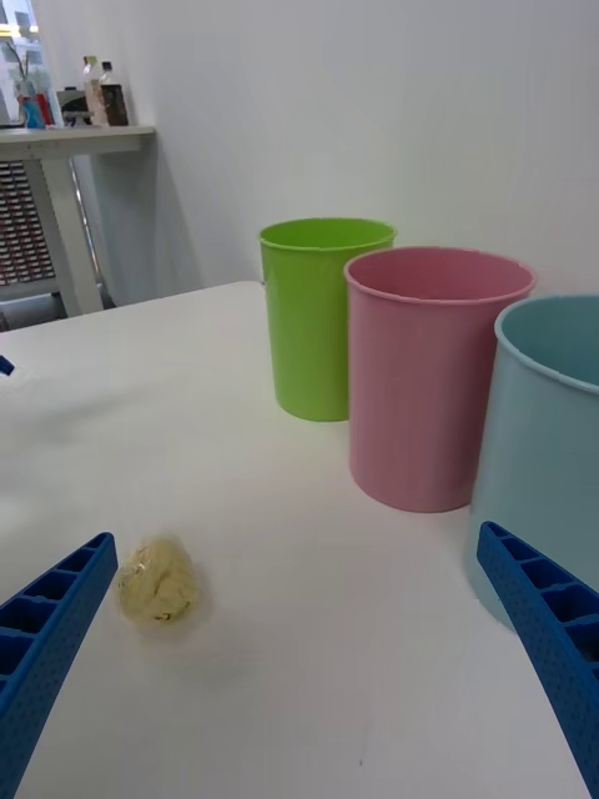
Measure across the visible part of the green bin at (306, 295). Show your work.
Real span ~ 26.5 cm
Opposite edges: (327, 219), (327, 420)
Span in pixels = 420 - 219 = 201 px
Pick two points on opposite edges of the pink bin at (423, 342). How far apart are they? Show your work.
Real span ~ 26.2 cm
Opposite edges: (373, 498), (448, 249)
Span in pixels = sqrt((448 - 373)**2 + (498 - 249)**2) = 260 px
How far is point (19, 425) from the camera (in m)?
0.655
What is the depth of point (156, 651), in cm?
37.6
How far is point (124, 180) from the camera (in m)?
1.997
